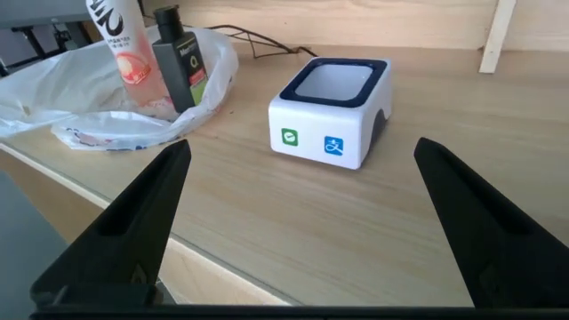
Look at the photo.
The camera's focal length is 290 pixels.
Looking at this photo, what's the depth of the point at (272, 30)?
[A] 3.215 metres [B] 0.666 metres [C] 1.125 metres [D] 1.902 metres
[B]
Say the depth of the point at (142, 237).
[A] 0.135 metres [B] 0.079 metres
[B]
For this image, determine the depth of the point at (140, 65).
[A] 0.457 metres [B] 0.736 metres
[A]
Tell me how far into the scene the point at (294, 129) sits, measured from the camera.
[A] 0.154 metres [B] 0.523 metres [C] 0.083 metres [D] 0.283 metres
[D]
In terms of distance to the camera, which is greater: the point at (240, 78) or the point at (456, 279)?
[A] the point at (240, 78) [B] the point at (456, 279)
[A]
